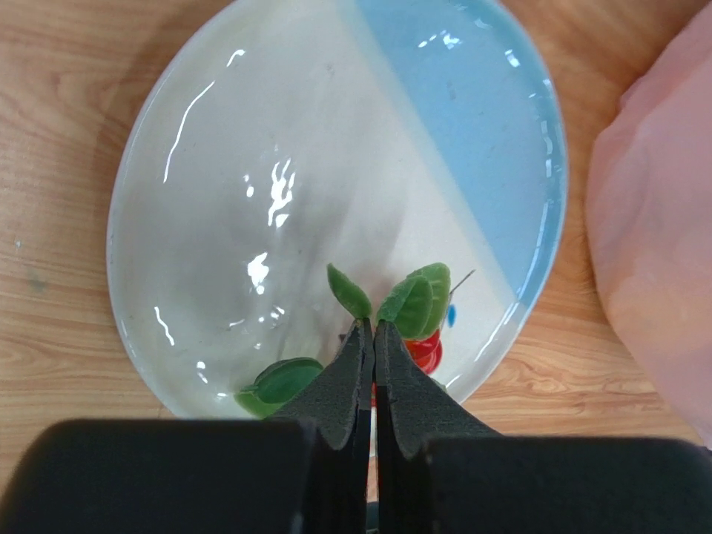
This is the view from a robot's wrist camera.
### Would pixel [711, 395] be more than 0.43 m from the camera in this shot? Write 1 for yes and 0 for no.
0

### At what distance from the camera does pixel [578, 127] appear? Reply in plain English.
The camera sees pixel [578, 127] at a depth of 0.252 m.

### Depth estimate for pixel [266, 231], please. Reply in plain English.
Pixel [266, 231] lies at roughly 0.177 m from the camera.

### Report the depth value at pixel [644, 235]. Reply in plain English.
The depth of pixel [644, 235] is 0.232 m.

